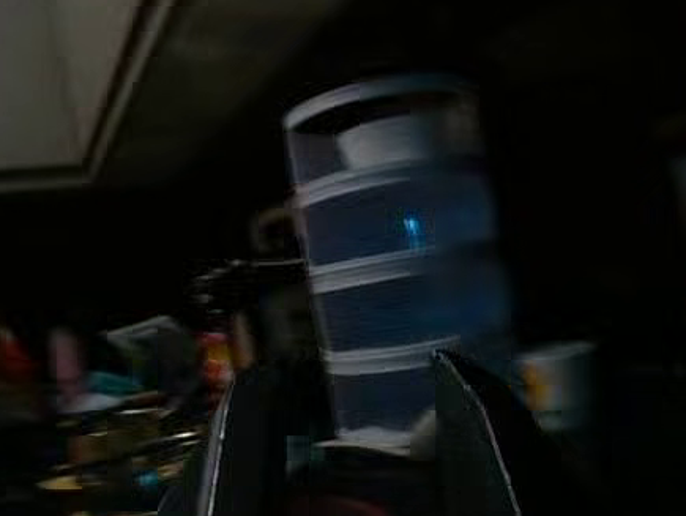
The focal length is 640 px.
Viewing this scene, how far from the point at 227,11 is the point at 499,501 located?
0.93 metres

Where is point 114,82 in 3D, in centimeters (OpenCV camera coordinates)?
(-42.0, -32.2, 115.2)

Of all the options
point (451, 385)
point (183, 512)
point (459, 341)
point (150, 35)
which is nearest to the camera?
point (183, 512)

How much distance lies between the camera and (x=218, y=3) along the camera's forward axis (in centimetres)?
87.2

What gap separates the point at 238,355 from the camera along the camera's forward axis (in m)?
1.00

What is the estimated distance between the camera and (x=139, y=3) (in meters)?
0.92

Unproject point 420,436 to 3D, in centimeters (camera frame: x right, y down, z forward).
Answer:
(7.4, 17.1, 61.3)

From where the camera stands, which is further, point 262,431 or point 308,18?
point 308,18

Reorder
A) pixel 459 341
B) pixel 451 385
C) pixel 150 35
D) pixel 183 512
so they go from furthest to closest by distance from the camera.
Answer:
pixel 150 35, pixel 459 341, pixel 451 385, pixel 183 512

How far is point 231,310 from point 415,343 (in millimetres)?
357

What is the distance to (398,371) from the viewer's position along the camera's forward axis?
28.04 inches

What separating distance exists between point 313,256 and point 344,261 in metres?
0.05

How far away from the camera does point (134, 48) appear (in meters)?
1.00

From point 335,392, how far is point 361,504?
27.0 cm

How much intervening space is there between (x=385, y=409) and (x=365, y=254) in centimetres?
17.9

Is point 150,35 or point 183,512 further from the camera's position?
point 150,35

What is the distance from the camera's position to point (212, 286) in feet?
3.12

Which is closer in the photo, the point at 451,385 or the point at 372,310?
the point at 451,385

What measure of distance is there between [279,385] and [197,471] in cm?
2.0

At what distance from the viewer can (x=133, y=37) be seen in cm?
99.7

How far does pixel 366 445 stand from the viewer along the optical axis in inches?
28.46

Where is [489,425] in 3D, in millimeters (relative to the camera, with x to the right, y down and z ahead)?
(19, 21, 82)

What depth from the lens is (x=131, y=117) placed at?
1222mm
